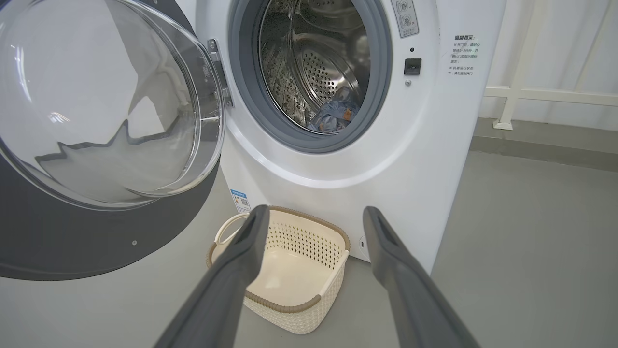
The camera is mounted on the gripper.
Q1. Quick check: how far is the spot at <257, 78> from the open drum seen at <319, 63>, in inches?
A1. approximately 10.1 in

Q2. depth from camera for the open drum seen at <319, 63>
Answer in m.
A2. approximately 0.688 m

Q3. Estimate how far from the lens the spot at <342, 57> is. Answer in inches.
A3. approximately 26.1 in

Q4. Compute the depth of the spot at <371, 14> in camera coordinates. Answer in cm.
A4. approximately 31.2 cm

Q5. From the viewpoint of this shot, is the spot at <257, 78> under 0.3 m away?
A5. no

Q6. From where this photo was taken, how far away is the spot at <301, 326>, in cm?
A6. approximately 40.0 cm

